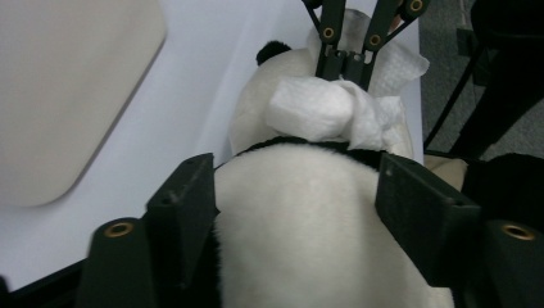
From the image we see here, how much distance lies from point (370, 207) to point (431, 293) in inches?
1.47

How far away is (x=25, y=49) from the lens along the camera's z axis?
0.569 ft

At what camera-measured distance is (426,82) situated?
1.180 meters

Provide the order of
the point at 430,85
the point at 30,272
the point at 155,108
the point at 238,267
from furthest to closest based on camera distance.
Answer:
the point at 430,85 → the point at 155,108 → the point at 30,272 → the point at 238,267

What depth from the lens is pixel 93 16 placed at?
21.5 cm

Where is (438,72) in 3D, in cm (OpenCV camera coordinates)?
(72.3, -35.5, 120.5)

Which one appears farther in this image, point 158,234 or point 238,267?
point 238,267

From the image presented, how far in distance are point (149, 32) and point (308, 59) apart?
8.40 inches

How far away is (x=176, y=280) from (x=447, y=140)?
1.211 meters

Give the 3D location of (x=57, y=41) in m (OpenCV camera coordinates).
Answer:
(-0.149, -0.078, 0.192)

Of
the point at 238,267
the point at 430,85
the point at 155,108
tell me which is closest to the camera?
the point at 238,267

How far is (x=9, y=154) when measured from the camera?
0.184m

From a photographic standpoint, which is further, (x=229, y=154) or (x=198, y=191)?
(x=229, y=154)

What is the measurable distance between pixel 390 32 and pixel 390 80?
0.029 m

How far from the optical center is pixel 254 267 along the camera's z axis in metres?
0.105

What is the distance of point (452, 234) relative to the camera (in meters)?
0.065

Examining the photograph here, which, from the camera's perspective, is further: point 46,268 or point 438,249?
point 46,268

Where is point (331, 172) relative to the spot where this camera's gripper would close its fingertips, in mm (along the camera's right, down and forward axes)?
(17, 1, 12)

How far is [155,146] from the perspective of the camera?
0.270 meters

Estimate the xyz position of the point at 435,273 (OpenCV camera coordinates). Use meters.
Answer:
(0.040, 0.030, 0.068)

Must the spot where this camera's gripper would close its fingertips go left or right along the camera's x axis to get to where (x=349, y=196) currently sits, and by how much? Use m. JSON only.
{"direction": "right", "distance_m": 0.024}

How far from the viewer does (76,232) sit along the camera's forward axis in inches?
9.22

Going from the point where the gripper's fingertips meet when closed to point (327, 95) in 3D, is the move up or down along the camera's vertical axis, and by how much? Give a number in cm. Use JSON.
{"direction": "up", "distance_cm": 3.3}

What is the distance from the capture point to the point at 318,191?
0.120m

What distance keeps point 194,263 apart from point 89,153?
0.767 ft

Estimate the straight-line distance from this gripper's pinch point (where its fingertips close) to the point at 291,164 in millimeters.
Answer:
14

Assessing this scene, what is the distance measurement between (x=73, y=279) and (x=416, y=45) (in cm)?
37.1
